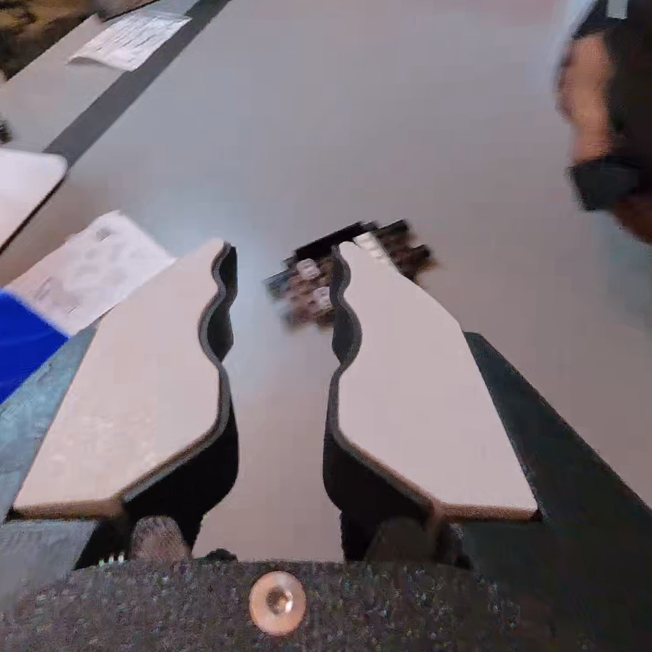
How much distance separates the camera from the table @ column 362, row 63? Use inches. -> Roughly 15.9 in
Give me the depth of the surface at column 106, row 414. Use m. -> Roughly 0.073 m
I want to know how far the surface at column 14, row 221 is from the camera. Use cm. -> Roughly 33.7 cm
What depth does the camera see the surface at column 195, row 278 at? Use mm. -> Roughly 104 mm
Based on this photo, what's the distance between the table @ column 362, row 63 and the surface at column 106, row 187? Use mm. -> Roughly 250 mm
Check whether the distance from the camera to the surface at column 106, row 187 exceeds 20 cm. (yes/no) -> Yes
